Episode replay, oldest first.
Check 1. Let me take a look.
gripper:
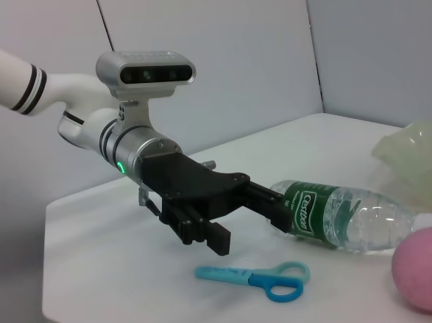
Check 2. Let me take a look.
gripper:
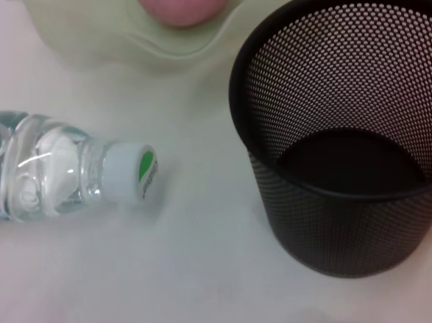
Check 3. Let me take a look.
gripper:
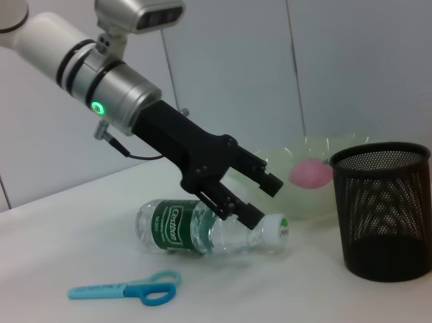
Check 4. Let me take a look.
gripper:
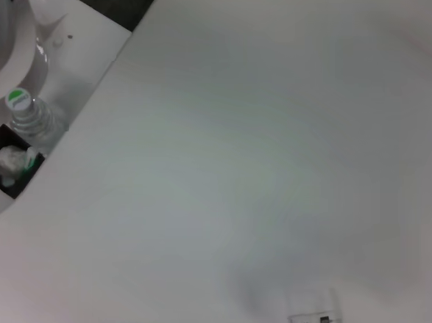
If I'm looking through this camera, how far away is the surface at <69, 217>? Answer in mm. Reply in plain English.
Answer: The surface at <69, 217> has a depth from the camera of 238 millimetres.
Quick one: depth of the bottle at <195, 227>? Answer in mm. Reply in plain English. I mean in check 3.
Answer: The bottle at <195, 227> sits 482 millimetres from the camera.
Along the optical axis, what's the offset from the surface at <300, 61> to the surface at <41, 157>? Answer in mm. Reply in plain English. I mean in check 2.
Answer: Taking the surface at <300, 61> as the reference, the surface at <41, 157> is farther away by 38 millimetres.
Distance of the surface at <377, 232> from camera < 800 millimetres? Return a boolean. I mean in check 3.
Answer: True
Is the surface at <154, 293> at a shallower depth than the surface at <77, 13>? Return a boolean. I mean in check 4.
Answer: True
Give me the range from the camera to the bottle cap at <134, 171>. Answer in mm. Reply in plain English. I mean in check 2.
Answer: The camera is separated from the bottle cap at <134, 171> by 219 millimetres.
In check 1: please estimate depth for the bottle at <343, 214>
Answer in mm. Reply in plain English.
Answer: Along the camera's viewing axis, the bottle at <343, 214> is 427 millimetres out.
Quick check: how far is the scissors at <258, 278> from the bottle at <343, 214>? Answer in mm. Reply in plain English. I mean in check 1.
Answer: Measured in 3D, the distance from the scissors at <258, 278> to the bottle at <343, 214> is 101 millimetres.
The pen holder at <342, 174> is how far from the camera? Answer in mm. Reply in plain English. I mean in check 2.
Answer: In camera coordinates, the pen holder at <342, 174> has a depth of 235 millimetres.
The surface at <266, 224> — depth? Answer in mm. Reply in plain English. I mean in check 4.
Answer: The image puts the surface at <266, 224> at a depth of 259 millimetres.
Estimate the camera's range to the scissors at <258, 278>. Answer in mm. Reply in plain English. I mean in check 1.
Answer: Along the camera's viewing axis, the scissors at <258, 278> are 428 millimetres out.
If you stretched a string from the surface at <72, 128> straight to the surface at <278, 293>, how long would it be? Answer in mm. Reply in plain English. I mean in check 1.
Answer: The real-world distance between the surface at <72, 128> and the surface at <278, 293> is approximately 314 millimetres.
